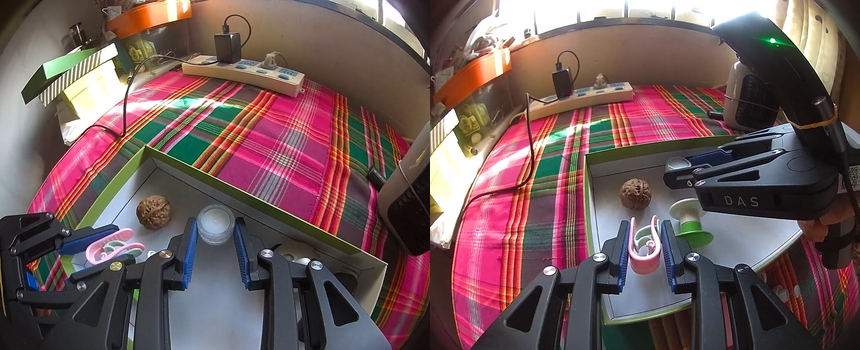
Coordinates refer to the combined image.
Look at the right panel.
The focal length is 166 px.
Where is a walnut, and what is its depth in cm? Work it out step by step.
Pixel: (635, 193)
Opposite edges: (619, 194), (651, 194)
Apparent span = 651 − 619 = 32 px
Physical span ≈ 2.8 cm
Depth = focal length × physical span / apparent span = 166 × 2.8 / 32 = 14.5 cm
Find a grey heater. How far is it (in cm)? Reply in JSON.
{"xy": [750, 107], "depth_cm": 22.2}
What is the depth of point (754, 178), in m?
0.07
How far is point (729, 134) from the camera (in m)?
0.25
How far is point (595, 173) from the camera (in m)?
0.17
